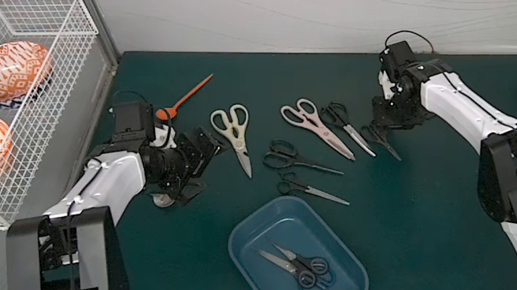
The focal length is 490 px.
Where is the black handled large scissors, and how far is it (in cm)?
(305, 270), 87.3 cm
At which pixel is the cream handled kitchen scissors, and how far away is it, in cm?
(233, 122), 109.4 cm
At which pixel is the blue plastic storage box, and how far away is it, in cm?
(289, 223), 94.2 cm
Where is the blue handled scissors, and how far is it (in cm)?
(322, 286), 86.1 cm
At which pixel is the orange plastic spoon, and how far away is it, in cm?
(172, 112), 111.6 cm
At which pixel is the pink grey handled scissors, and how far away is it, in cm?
(304, 113), 111.5 cm
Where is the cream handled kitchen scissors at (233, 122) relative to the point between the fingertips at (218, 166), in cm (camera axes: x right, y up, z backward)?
-0.4, 7.5, -16.5
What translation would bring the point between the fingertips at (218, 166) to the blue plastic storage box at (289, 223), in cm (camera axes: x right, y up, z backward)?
13.2, -11.1, -1.4
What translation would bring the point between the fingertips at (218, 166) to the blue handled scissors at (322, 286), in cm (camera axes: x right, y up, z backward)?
19.7, -20.2, 6.7
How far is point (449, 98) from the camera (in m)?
0.77
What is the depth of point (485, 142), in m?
0.66
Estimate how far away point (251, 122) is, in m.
1.11
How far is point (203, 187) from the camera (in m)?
0.92
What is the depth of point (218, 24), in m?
1.20
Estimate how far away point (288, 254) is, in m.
0.89
